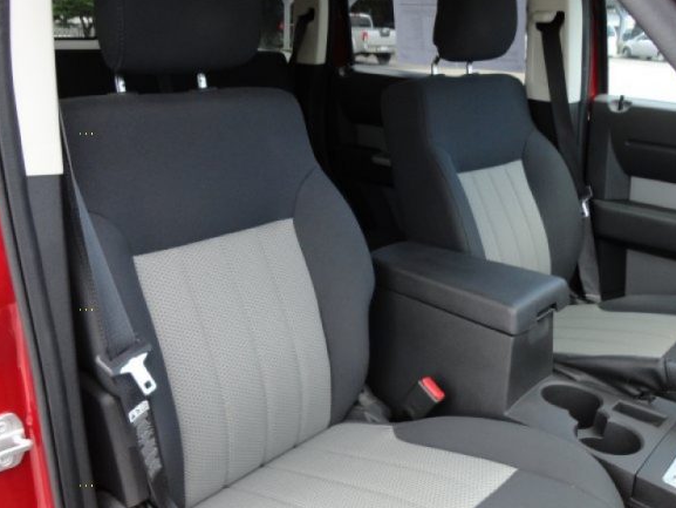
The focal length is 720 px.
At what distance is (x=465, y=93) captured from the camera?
7.40 feet

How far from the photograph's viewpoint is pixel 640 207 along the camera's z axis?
2.65 metres

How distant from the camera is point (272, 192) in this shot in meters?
1.57

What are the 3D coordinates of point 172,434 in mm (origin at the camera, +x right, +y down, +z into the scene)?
(-301, 329, 1297)

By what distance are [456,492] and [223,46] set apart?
958 mm

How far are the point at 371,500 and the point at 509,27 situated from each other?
1596mm

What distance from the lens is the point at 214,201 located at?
1.47 m

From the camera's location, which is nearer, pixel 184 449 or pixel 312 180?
pixel 184 449

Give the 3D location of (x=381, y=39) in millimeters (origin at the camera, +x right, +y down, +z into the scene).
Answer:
(211, -1048, 3501)

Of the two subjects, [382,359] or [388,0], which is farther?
[388,0]

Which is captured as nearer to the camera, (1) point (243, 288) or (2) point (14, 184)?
(2) point (14, 184)

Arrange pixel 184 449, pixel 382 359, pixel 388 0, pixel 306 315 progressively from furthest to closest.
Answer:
pixel 388 0, pixel 382 359, pixel 306 315, pixel 184 449

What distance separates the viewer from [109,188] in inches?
51.3

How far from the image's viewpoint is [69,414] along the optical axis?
1.12 meters

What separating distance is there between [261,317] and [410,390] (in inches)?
20.2

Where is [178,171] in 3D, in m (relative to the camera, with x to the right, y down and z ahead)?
(-0.32, -0.16, 1.41)

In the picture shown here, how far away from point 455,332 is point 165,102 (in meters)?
0.85

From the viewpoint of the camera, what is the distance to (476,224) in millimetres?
2128

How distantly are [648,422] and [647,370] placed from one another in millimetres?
377

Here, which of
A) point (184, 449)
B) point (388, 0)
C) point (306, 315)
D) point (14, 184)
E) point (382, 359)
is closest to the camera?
point (14, 184)

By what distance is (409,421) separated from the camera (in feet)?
5.61

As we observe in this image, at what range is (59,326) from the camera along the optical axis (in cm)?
109

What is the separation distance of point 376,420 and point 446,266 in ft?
1.41
